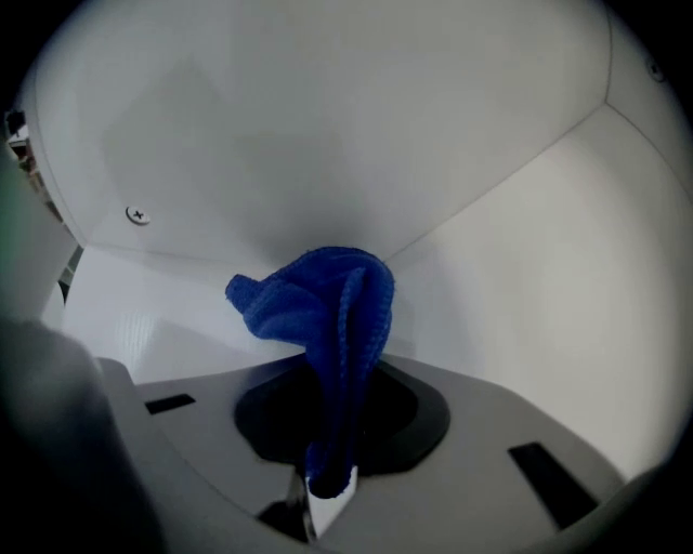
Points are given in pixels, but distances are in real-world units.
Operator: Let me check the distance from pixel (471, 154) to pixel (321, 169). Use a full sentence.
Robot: The actual distance between pixel (471, 154) and pixel (321, 169) is close to 78 millimeters.
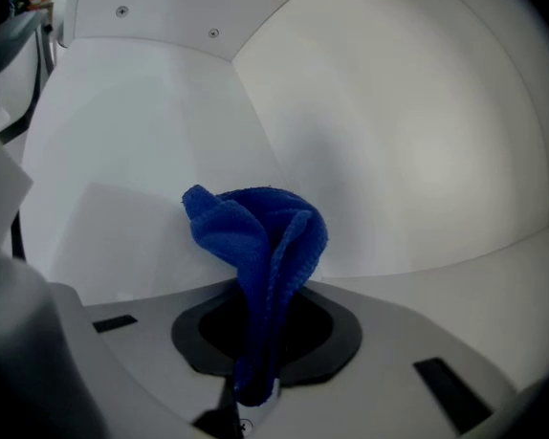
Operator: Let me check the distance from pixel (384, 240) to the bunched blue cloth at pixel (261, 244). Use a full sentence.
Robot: The actual distance between pixel (384, 240) and the bunched blue cloth at pixel (261, 244) is close to 127 millimeters.
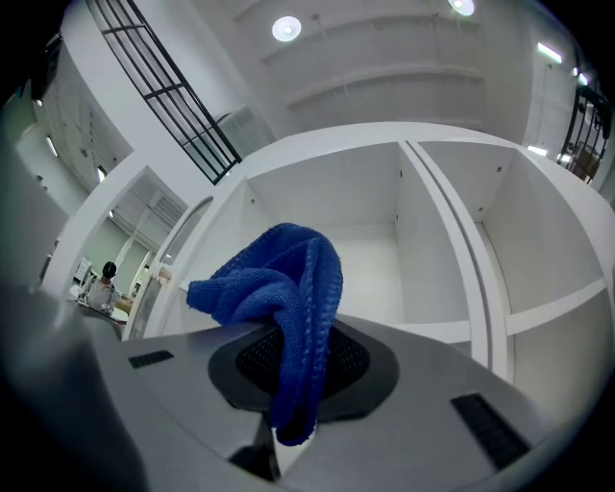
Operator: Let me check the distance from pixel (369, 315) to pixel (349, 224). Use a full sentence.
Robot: The actual distance between pixel (369, 315) and pixel (349, 224) is close to 263 millimeters.
